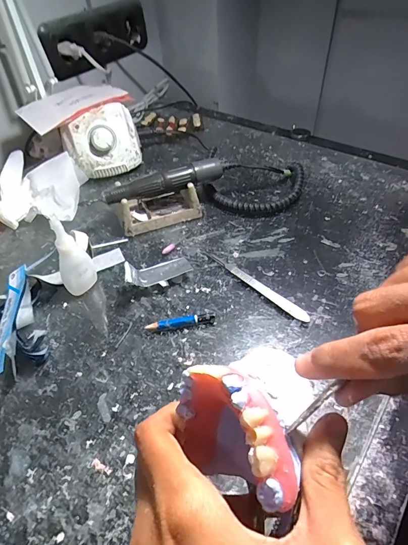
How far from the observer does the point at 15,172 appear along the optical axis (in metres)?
0.451

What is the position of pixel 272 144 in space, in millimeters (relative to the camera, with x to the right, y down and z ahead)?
(112, -207, 552)

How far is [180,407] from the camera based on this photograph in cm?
16.5

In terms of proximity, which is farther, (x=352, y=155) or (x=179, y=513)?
(x=352, y=155)

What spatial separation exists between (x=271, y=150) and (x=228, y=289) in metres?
0.293

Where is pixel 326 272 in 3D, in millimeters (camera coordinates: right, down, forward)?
(128, 0, 354)

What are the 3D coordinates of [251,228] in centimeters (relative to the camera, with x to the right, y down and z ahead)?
(5.8, -5.3, 41.2)

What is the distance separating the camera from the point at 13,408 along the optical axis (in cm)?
27.1

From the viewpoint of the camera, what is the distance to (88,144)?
469mm

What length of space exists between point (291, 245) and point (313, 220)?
5.3cm

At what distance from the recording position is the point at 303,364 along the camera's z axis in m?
0.156

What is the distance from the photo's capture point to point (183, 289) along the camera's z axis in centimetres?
34.8

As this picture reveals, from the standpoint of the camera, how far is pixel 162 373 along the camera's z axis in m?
0.286

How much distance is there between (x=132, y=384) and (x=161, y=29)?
2.282ft

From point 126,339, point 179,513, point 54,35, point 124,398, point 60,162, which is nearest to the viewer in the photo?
point 179,513

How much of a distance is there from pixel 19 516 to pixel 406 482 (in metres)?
0.254

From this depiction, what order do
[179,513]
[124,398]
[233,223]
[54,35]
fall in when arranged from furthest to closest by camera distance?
[54,35], [233,223], [124,398], [179,513]

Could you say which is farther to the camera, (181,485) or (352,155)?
(352,155)

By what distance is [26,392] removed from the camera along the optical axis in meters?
0.279

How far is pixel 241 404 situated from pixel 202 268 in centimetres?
23.9

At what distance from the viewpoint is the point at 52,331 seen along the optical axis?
319 mm

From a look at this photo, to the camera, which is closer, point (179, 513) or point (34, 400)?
point (179, 513)

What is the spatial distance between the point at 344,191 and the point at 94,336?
0.359 m
